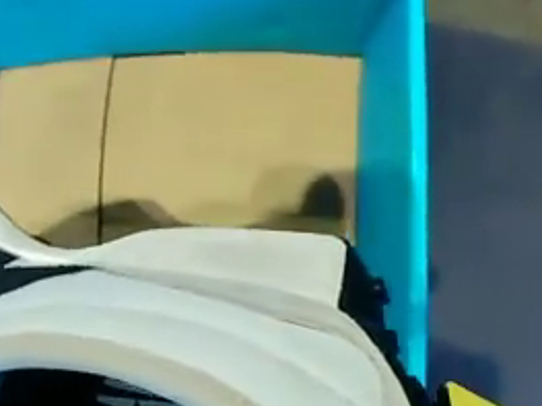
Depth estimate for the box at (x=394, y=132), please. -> roughly 23.4 centimetres
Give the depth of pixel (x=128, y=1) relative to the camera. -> roughly 25.4 centimetres
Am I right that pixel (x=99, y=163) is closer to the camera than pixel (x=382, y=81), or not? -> no
